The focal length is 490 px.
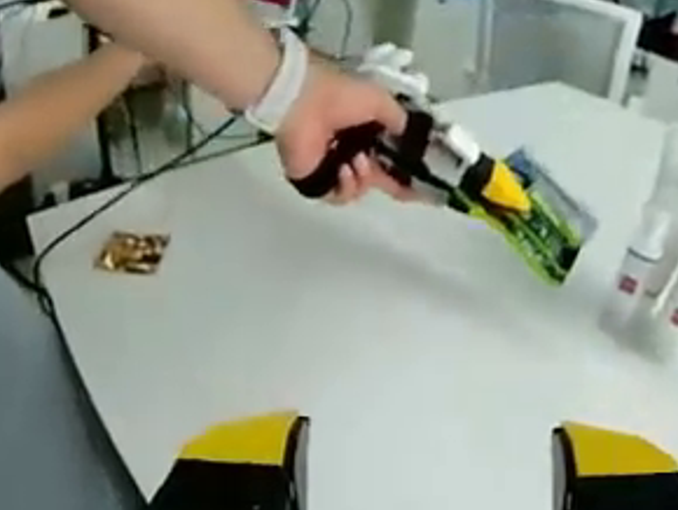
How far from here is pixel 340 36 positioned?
3606 mm

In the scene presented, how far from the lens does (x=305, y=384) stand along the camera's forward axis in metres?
0.34

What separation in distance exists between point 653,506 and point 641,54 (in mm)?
2434

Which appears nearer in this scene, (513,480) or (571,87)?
(513,480)

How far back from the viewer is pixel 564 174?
25.30 inches

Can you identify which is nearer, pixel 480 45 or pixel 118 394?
pixel 118 394

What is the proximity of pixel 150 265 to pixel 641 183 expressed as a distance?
0.67 metres

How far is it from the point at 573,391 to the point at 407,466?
0.14 metres

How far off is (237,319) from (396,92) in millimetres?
220

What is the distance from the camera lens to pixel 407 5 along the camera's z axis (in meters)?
3.39

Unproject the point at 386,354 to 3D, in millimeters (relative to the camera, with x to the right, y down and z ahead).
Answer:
(34, 74, 364)

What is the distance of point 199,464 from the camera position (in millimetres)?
88

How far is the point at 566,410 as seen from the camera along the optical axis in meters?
0.32

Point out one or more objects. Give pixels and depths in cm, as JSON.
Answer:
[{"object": "flat green sachet", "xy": [541, 223], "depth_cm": 37.7}, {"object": "white table", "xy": [417, 359], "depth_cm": 36.1}]

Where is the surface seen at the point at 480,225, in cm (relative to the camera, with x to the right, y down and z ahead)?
(15.2, -3.0, 51.7)

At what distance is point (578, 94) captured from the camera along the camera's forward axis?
3.352ft

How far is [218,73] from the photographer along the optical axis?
0.973 feet

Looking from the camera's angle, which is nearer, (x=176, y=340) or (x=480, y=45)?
(x=176, y=340)
